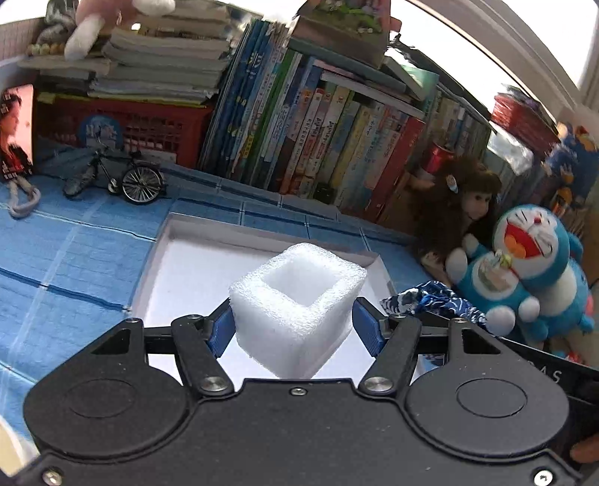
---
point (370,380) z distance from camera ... 62 mm
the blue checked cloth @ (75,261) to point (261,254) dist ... 242 mm
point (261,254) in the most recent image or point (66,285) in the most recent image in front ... Point (66,285) in the most recent image
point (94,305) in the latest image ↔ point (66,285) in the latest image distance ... 47 mm
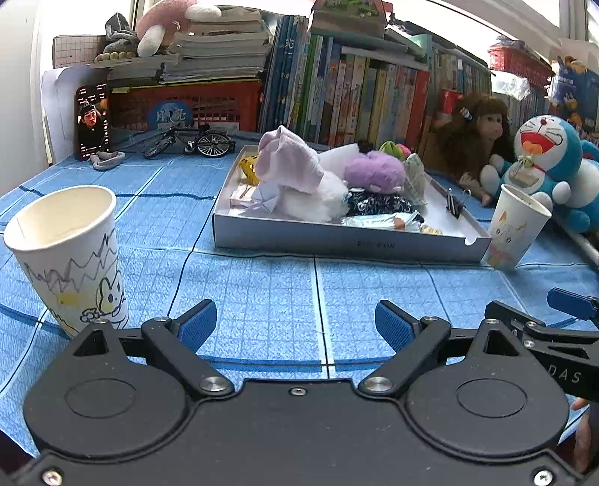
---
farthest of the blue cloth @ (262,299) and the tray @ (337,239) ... The tray
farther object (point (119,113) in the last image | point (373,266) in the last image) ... Point (119,113) in the last image
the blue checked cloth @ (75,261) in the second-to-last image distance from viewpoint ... 247 mm
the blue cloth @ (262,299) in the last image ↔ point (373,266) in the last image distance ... 107 mm
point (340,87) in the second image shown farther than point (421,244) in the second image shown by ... 285 mm
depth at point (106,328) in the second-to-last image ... 214 mm
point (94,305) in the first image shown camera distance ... 224 mm
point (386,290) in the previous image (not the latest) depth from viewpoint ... 371 mm
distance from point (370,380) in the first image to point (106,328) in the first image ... 260 mm
